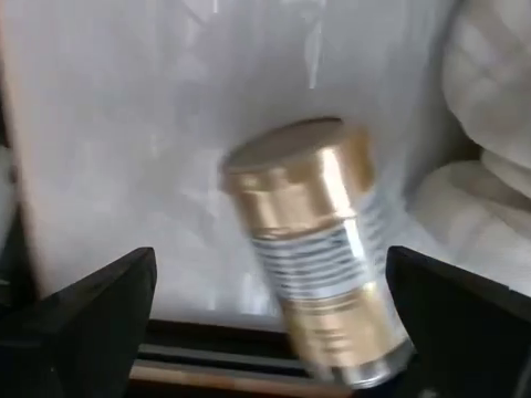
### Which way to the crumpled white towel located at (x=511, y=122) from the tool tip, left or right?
right

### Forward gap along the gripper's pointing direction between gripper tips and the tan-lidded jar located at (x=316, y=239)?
30 mm

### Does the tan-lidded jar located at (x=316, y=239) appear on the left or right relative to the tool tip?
right

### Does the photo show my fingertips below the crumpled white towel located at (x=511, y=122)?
yes

